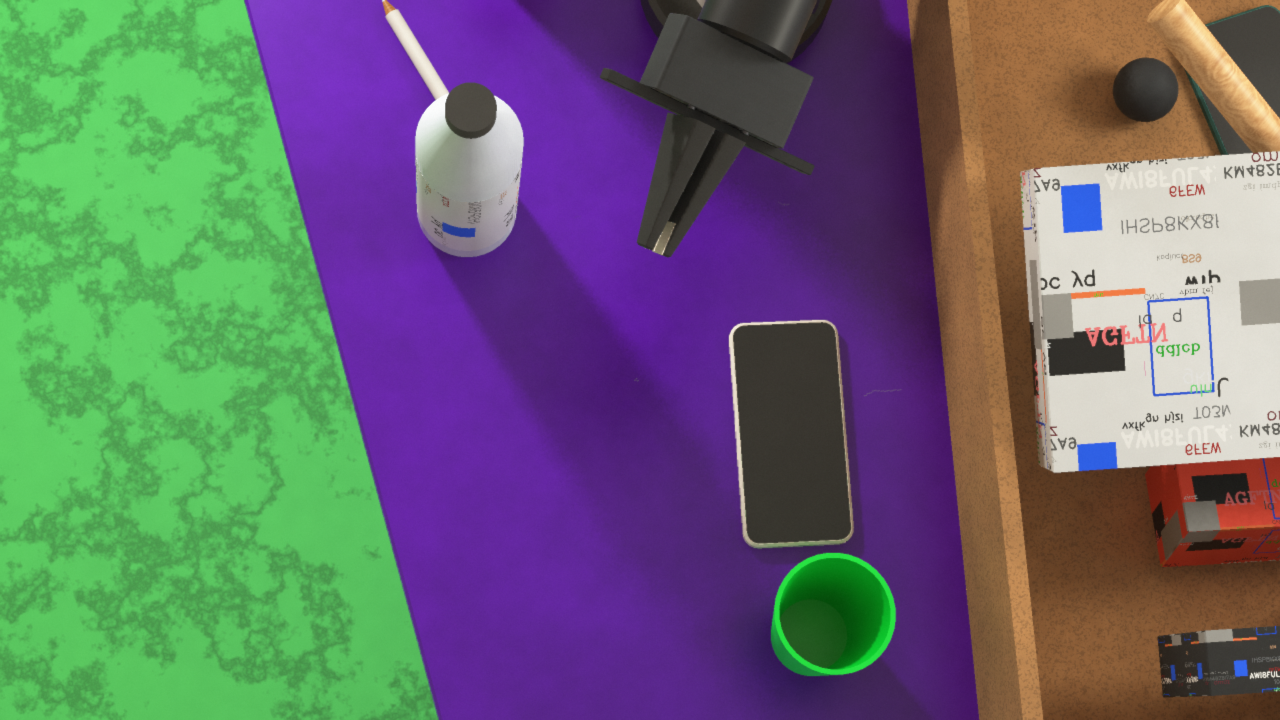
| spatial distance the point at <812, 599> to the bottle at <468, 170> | 1 foot |
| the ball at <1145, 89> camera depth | 6 feet |
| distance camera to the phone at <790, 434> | 5 feet |
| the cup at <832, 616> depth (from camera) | 5 feet |
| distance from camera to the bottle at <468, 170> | 5 feet |
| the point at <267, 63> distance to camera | 6 feet |
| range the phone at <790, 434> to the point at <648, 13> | 1 foot |
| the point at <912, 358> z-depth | 6 feet |
